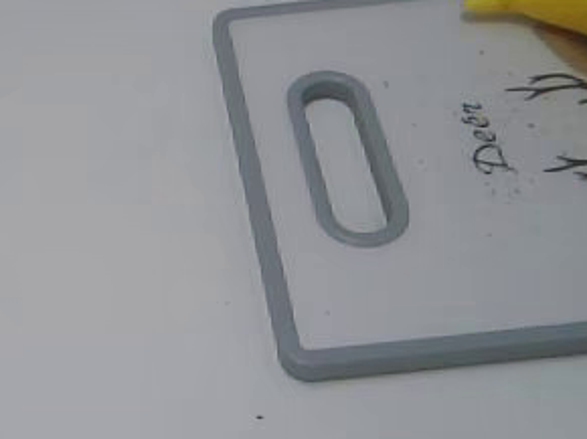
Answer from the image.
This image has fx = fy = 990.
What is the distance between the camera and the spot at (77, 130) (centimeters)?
Depth: 48.5 cm.
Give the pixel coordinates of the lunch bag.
I don't see any lunch bag in this image.
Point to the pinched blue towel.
I don't see any pinched blue towel in this image.
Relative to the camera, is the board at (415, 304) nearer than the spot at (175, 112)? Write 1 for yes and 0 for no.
1
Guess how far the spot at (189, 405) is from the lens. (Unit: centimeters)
Estimated at 38.5 cm.
